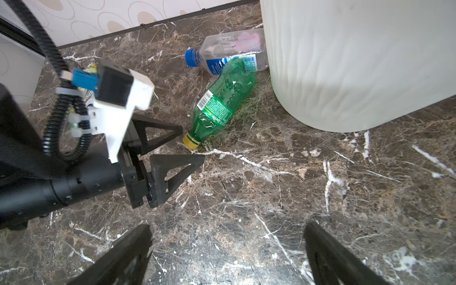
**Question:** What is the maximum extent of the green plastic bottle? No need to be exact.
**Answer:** Roughly 16 cm.

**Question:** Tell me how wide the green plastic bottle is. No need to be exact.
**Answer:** Something like 6 cm.

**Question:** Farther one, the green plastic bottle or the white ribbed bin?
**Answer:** The green plastic bottle is deeper.

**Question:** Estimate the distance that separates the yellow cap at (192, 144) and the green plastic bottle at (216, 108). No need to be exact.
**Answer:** It comes to 8 cm.

